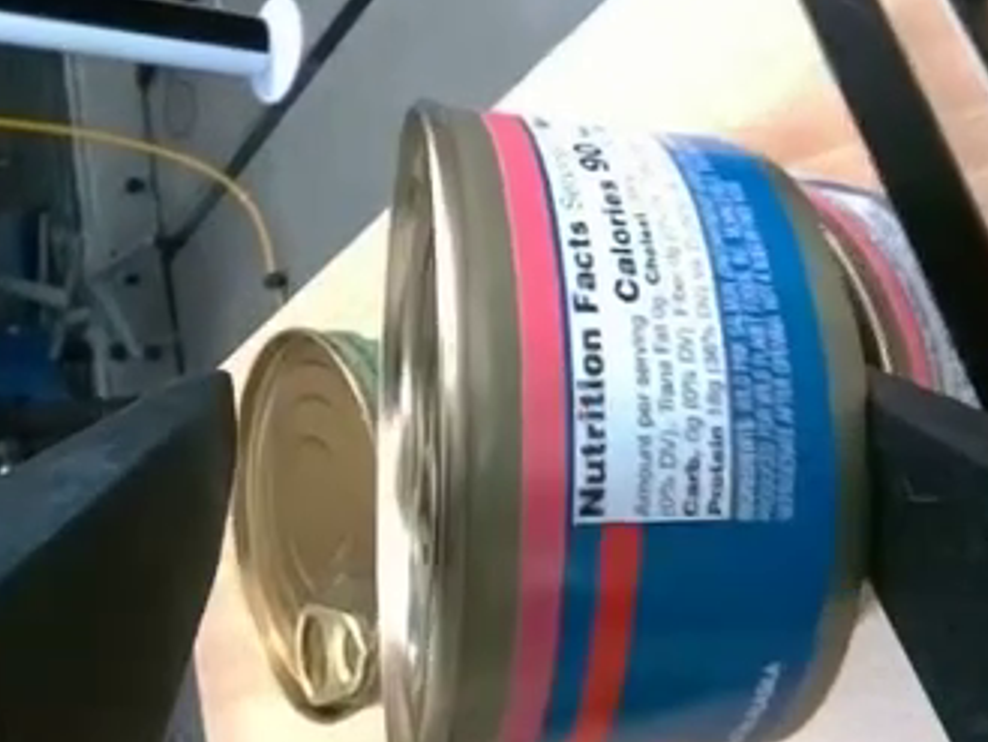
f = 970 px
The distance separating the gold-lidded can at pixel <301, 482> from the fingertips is 12.9 cm.
